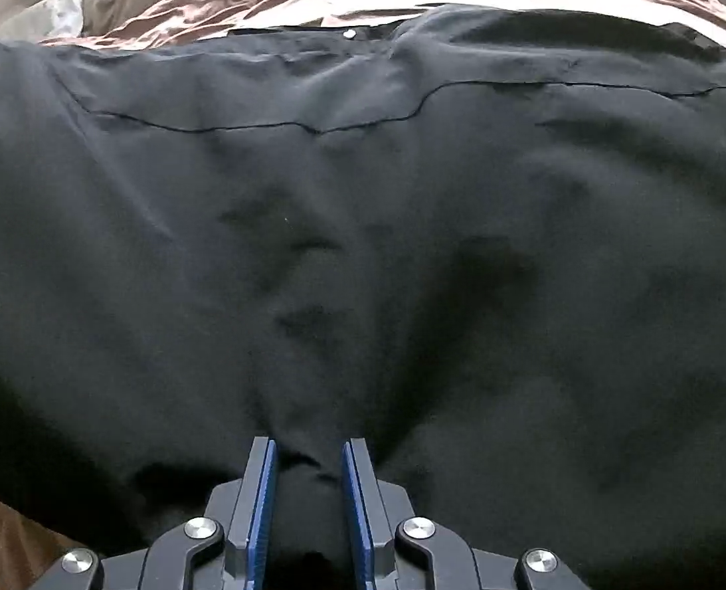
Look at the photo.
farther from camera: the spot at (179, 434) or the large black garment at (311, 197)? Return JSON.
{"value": "large black garment at (311, 197)"}
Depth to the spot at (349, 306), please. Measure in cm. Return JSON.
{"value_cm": 12.9}
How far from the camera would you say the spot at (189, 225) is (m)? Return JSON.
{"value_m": 0.136}
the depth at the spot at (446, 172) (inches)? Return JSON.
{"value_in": 5.5}
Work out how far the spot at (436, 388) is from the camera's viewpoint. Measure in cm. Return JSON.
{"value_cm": 11.6}
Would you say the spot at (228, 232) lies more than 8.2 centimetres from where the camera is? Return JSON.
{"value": true}
